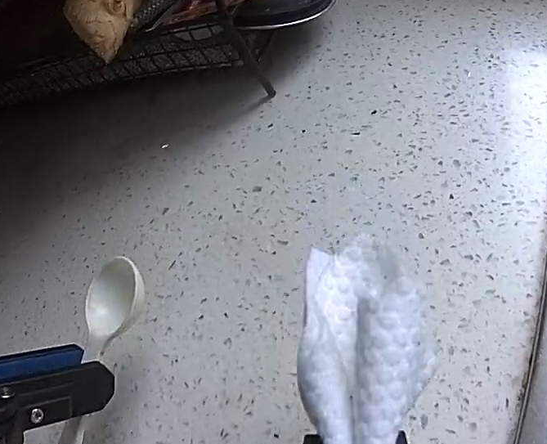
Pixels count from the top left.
Question: Identify the one closer to the camera: pixel (78, 128) or pixel (122, 213).
Answer: Pixel (122, 213).

Question: Is pixel (540, 92) nearer the camera than pixel (513, 391), or is it the reverse?
Answer: Pixel (513, 391).

Question: Tell me the distance from the viewpoint to pixel (25, 257).
Answer: 0.277 metres.

Question: Who is nearer to the camera, pixel (499, 418) or pixel (371, 210)?
Answer: Pixel (499, 418).

